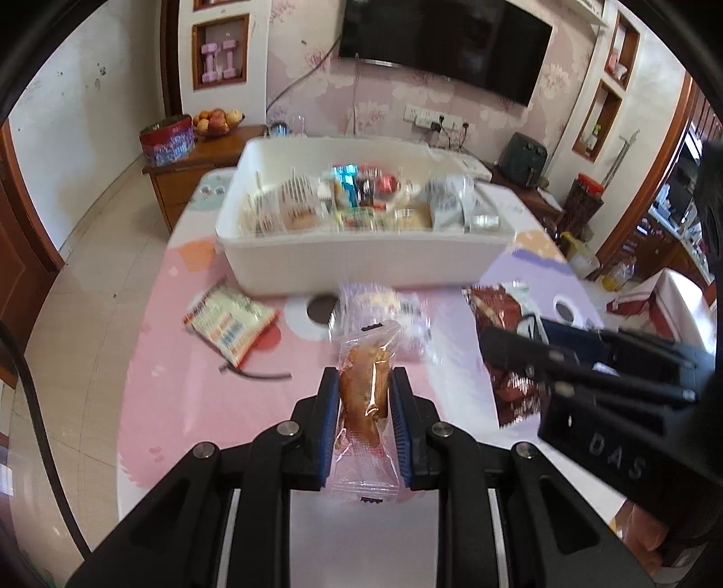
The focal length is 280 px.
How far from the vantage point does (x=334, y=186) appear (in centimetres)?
34.4

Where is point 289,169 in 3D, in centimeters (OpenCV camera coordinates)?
(-10.9, -21.3, 38.8)

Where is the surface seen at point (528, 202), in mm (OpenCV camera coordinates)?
(920, -567, 1233)

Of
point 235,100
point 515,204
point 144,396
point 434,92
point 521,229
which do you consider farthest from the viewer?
point 434,92

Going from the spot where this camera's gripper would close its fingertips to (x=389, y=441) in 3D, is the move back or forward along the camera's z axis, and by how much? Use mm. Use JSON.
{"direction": "back", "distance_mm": 21}

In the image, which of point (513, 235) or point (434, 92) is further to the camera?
point (434, 92)

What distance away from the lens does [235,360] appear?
0.230 m

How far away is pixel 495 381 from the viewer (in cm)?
12.8

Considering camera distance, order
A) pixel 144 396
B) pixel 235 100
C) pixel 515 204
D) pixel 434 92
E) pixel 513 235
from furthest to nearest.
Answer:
pixel 434 92, pixel 235 100, pixel 515 204, pixel 513 235, pixel 144 396

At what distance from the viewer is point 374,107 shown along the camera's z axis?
3.878 feet

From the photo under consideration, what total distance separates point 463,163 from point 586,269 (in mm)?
1104

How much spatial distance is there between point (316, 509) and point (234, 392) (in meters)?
0.122

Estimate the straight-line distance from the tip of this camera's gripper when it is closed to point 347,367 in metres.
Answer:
0.014

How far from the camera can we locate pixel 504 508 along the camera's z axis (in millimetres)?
55

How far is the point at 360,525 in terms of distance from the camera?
0.167 metres

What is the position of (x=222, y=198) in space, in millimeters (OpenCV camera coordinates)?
(-217, -171, 380)

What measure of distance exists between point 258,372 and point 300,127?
129.9cm

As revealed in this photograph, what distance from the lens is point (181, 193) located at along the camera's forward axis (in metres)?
0.939

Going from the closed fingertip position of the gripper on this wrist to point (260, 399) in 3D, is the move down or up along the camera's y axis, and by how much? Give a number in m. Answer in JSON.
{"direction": "down", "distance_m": 0.045}

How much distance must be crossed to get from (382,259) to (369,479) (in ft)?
0.650

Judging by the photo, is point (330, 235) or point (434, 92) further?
point (434, 92)

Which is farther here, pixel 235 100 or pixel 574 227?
pixel 574 227

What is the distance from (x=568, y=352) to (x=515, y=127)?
5.937 ft

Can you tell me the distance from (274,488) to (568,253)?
207.4 cm

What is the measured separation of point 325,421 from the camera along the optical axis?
0.084m

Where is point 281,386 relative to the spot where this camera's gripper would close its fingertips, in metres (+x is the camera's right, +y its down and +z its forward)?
(-0.067, 0.035, 0.098)

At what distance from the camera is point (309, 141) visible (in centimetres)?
35.8
